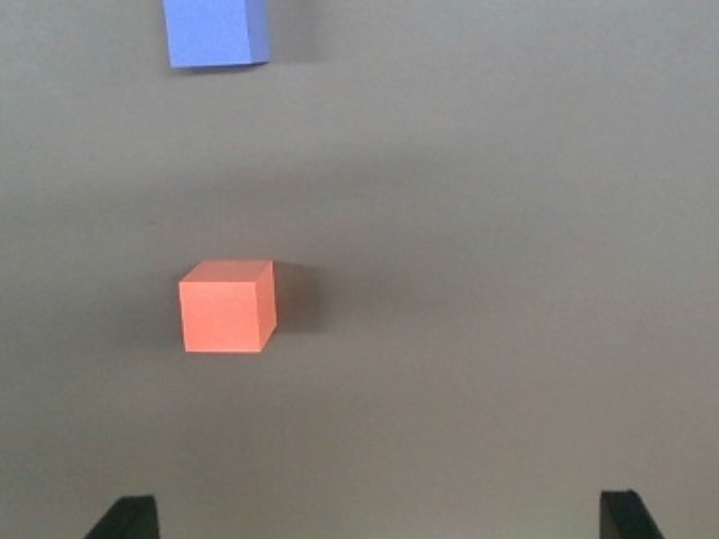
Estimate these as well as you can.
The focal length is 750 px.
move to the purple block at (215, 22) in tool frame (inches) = left: 5.5 / up: 6.6 / forward: 15.5
